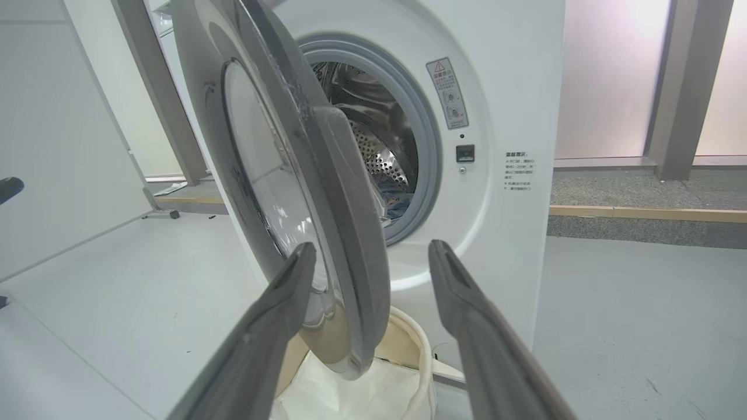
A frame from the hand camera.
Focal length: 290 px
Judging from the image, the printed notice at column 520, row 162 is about 5 cm long.
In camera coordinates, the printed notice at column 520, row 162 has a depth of 32 cm.
